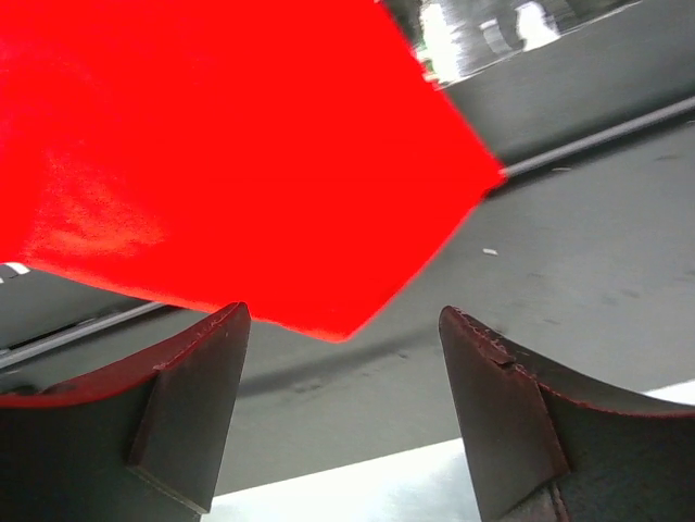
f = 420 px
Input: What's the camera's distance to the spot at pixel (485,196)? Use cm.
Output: 15.5
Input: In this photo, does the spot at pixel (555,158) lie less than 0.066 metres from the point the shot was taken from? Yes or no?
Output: No
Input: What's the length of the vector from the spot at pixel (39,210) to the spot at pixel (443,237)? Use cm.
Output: 16.0
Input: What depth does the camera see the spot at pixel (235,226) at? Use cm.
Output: 16.0
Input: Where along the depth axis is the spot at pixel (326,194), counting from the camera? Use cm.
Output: 15.1
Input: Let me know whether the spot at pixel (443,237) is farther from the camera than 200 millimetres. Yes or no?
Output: No
